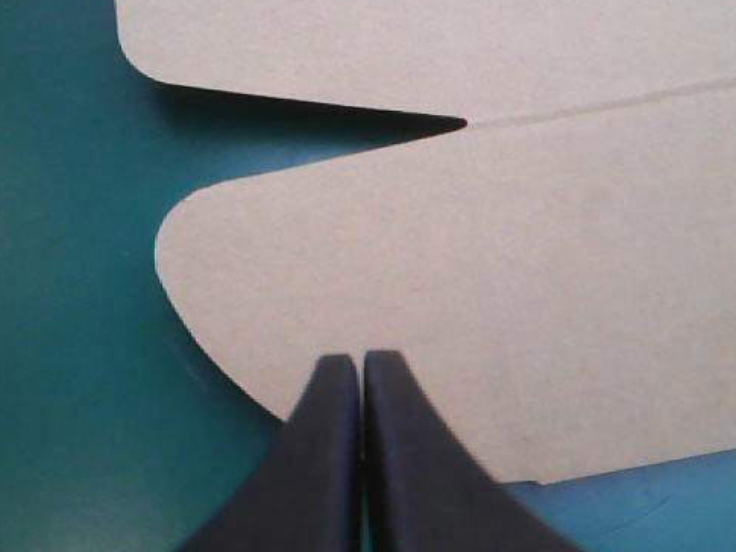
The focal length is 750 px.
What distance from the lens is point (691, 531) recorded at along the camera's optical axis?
20.3cm

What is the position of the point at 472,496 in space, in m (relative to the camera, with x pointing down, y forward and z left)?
(0.022, 0.079, -0.011)

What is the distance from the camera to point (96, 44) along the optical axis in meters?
0.244

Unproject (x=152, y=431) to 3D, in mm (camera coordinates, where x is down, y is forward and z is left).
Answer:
(43, 214, 60)

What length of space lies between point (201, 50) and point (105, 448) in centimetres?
12.4

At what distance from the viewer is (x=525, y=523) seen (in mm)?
74

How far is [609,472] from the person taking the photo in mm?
205

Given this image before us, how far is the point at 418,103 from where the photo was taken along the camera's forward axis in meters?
0.232

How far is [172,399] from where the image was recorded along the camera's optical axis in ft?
0.710

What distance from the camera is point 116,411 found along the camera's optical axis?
21.5 cm

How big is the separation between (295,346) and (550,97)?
0.360 feet

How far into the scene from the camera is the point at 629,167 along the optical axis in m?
0.224

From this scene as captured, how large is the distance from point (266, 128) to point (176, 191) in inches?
1.36

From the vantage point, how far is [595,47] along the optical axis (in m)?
0.234

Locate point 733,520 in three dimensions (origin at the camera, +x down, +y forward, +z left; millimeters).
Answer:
(63, 203, -94)

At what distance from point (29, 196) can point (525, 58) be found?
6.38 inches

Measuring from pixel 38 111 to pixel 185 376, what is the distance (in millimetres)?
101

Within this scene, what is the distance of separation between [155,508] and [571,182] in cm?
14.9
